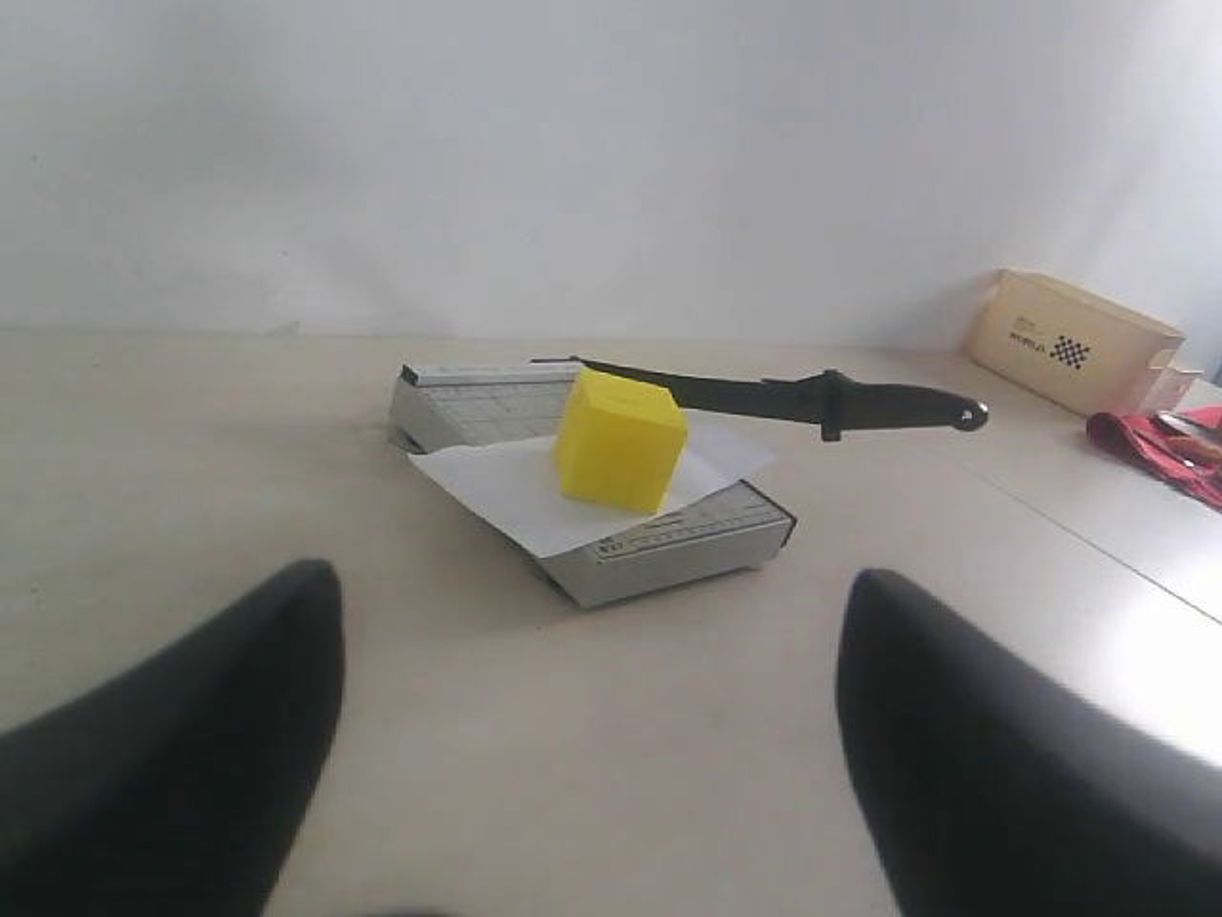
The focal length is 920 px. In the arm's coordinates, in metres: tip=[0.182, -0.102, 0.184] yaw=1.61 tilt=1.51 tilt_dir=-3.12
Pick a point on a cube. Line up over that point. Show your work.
Cube: pixel (621, 440)
Spot straight below the gripper: below the picture
Offset right in the picture ≈ 0.063 m
Offset up in the picture ≈ 0.381 m
Picture right, in the arm's axes = (cos(yaw), sin(yaw)) = (cos(1.61), sin(1.61)) = (-0.039, 0.999)
Picture up, in the arm's axes = (-sin(yaw), cos(yaw)) = (-0.999, -0.039)
Move = offset right · picture right + offset up · picture up = 0.063 · (-0.039, 0.999) + 0.381 · (-0.999, -0.039) = (-0.383, 0.048) m
New position = tip + move = (0.182, -0.102) + (-0.383, 0.048) = (-0.201, -0.054) m
Length of the move = √((-0.383)² + 0.048²) = 0.386 m
Lined up before moving (within 0.02 m)? 0.386 ≥ 0.02, so no
